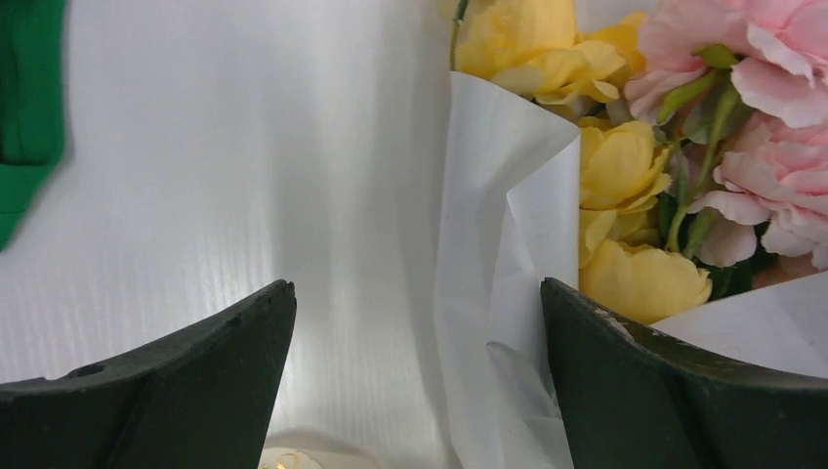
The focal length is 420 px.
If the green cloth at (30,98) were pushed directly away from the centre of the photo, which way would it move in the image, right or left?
Left
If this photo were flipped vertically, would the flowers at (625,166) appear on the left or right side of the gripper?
Right
